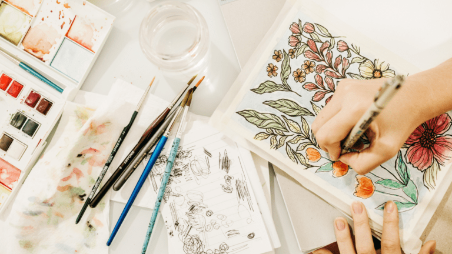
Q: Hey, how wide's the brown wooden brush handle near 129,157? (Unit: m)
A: Just about 0.007 m.
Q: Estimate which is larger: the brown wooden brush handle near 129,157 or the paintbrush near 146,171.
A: The paintbrush is bigger in reality.
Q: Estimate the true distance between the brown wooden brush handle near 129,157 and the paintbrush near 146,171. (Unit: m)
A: Roughly 0.024 m.
